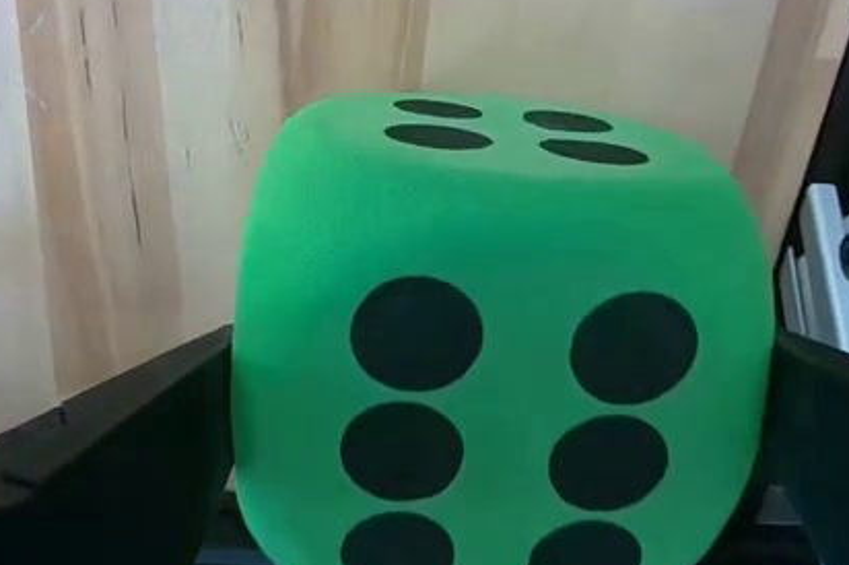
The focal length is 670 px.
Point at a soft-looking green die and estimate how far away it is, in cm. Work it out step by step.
Location: (503, 314)
Endpoints: (235, 345), (769, 345)
Size in pixels = 769 - 235 = 534 px
True size ≈ 7.2 cm
Depth = focal length · true size / size in pixels = 670 · 7.2 / 534 = 9.0 cm
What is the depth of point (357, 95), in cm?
13.5
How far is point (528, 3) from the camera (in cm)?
14.8
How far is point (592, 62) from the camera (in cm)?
15.3
